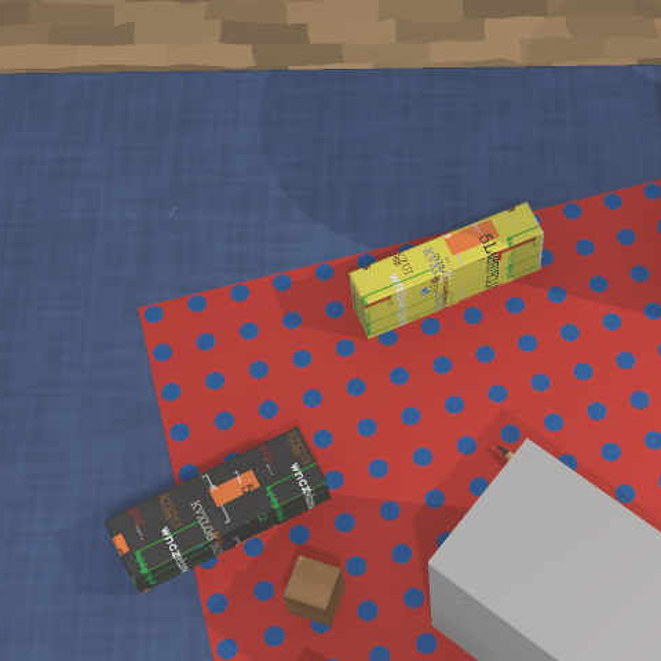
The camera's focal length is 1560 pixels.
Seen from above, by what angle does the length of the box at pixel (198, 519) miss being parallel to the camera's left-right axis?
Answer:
About 26°.
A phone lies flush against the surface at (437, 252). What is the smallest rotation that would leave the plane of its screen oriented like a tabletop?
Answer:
About 0°.
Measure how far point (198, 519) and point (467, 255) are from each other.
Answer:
About 148 millimetres.
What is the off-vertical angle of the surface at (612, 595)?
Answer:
About 90°.
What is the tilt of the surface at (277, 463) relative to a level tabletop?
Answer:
About 0°.
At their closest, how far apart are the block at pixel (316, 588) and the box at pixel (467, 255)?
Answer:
About 102 millimetres.
